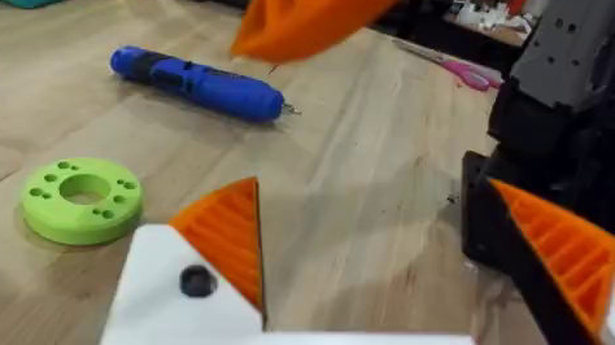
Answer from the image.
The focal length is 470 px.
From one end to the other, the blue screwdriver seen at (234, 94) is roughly 23.5 centimetres.
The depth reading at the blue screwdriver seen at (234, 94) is 53.2 centimetres.
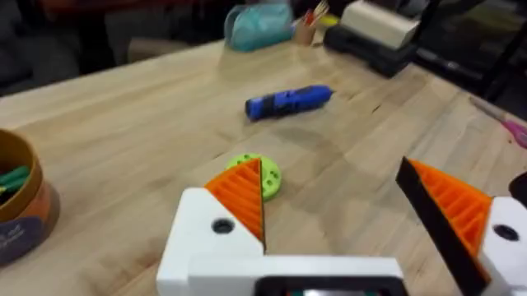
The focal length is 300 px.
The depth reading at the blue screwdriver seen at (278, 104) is 59.2 centimetres.
